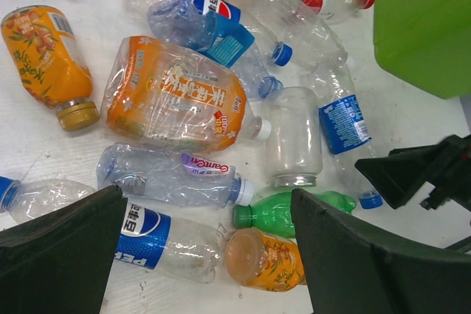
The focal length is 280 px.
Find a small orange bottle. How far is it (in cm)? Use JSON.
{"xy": [262, 255], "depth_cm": 29.6}
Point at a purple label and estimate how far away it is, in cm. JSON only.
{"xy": [200, 167], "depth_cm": 34.3}
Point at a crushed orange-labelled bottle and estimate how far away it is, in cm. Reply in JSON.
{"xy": [36, 32], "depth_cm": 26.2}
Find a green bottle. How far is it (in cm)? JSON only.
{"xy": [266, 216], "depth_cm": 34.9}
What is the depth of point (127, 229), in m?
0.27
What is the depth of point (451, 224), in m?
0.54
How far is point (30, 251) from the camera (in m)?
0.07
